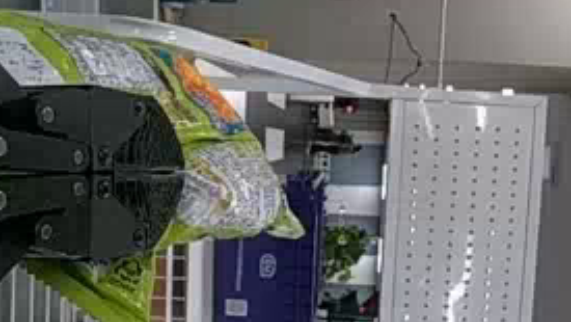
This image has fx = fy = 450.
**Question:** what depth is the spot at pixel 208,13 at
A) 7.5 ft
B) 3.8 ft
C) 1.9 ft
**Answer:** A)

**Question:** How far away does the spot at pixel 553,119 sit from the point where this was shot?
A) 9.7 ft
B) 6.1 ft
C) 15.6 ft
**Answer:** A)

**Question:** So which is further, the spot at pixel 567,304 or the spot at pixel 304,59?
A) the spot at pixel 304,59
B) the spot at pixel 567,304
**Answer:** B)

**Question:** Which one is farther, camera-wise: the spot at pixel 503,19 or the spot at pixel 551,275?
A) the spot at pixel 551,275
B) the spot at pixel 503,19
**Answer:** A)

